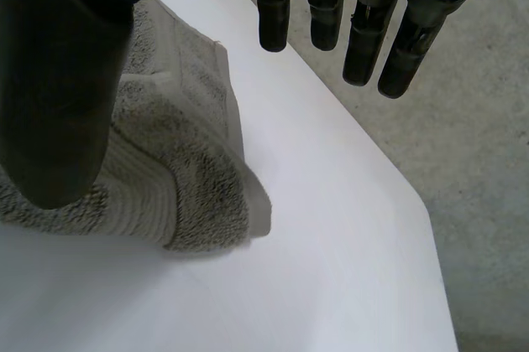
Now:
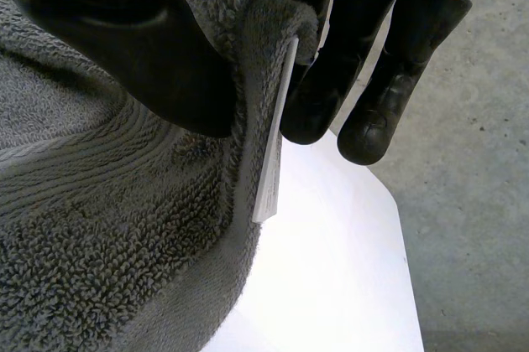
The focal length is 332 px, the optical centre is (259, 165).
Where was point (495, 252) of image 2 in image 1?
[523, 265]
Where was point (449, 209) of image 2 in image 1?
[481, 219]
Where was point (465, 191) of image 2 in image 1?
[501, 204]
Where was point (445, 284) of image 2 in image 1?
[466, 290]
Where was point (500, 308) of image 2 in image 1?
[519, 316]
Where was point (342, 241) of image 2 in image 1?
[391, 276]
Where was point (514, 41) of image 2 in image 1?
out of view
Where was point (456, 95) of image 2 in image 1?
[507, 107]
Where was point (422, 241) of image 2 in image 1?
[448, 248]
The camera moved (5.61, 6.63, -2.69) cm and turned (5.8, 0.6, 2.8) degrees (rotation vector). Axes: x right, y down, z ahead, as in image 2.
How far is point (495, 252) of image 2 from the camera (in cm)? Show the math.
Same point in image 1: (523, 265)
Lens distortion: small
Corrected for the turn = (523, 265) rotated by (-5.8, -0.6, -2.8) degrees = (532, 288)
Shift in x = 532 − 495 = 37 px
Pixels from centre = 532 − 259 = 273 px
Depth = (focal length × move right − pixels from centre × move ahead) ÷ shift = (332 × 5.61 − 273 × (-2.69)) ÷ 37 = (1862.52 − (-734.37)) ÷ 37 = 2596.89 ÷ 37 = 70.2 cm
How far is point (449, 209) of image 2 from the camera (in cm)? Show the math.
Same point in image 1: (481, 219)
Lens distortion: small
Corrected for the turn = (481, 219) rotated by (-5.8, -0.6, -2.8) degrees = (484, 243)
Shift in x = 484 − 449 = 35 px
Pixels from centre = 484 − 259 = 225 px
Depth = (focal length × move right − pixels from centre × move ahead) ÷ shift = (332 × 5.61 − 225 × (-2.69)) ÷ 35 = (1862.52 − (-605.25)) ÷ 35 = 2467.77 ÷ 35 = 70.5 cm
